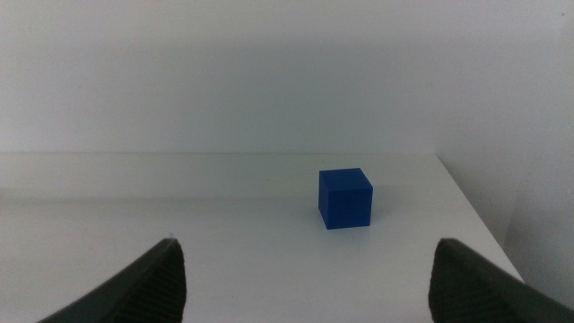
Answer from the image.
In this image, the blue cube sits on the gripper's right.
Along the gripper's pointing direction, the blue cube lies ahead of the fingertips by 30 cm.
